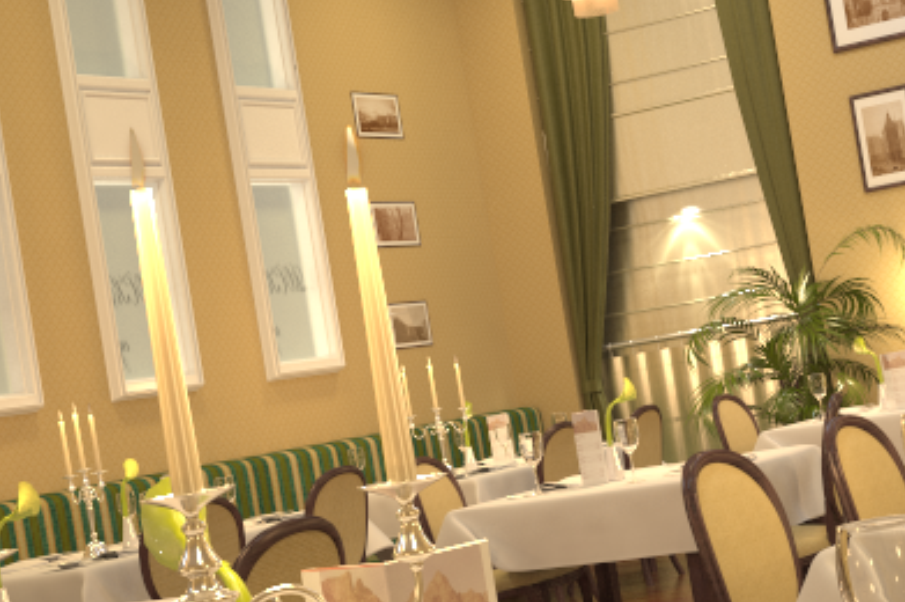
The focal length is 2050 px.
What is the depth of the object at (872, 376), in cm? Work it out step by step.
Edge pixels: (865, 337), (869, 408)
Physical size ≈ 35.3 cm
Size in pixels = √((869 − 865)² + (408 − 337)²) = 71 px
Distance = focal length × physical size / size in pixels = 2050 × 35.3 / 71 = 1019.2 cm
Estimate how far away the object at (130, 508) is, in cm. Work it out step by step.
Edge pixels: (131, 458), (129, 548)
Physical size ≈ 38.3 cm
Size in pixels = √((131 − 129)² + (548 − 458)²) = 90 px
Distance = focal length × physical size / size in pixels = 2050 × 38.3 / 90 = 872.4 cm
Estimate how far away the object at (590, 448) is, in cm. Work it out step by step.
Edge pixels: (578, 410), (600, 483)
Physical size ≈ 28.3 cm
Size in pixels = √((600 − 578)² + (483 − 410)²) = 76 px
Distance = focal length × physical size / size in pixels = 2050 × 28.3 / 76 = 763.4 cm
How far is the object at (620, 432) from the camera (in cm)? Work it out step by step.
Edge pixels: (622, 377), (627, 471)
Physical size ≈ 35.2 cm
Size in pixels = √((627 − 622)² + (471 − 377)²) = 94 px
Distance = focal length × physical size / size in pixels = 2050 × 35.2 / 94 = 767.7 cm
